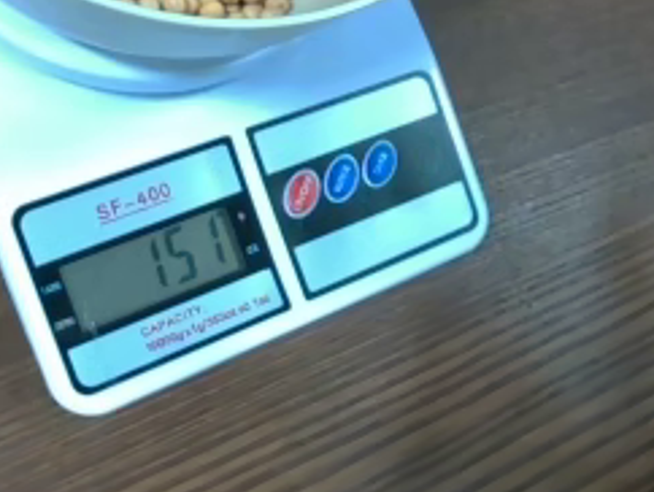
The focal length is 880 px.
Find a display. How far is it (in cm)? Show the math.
Location: (160, 266)
Edge pixels: (70, 302), (234, 239)
Size in the image = √((234 − 70)² + (302 − 239)²) = 176 px
True size ≈ 5.1 cm
Depth = focal length × true size / size in the image = 880 × 5.1 / 176 = 25.5 cm
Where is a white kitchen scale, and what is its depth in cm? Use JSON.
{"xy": [220, 193], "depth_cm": 26.3}
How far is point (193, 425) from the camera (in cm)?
26.7
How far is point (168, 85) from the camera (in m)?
0.249
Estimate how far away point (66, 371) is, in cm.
24.2
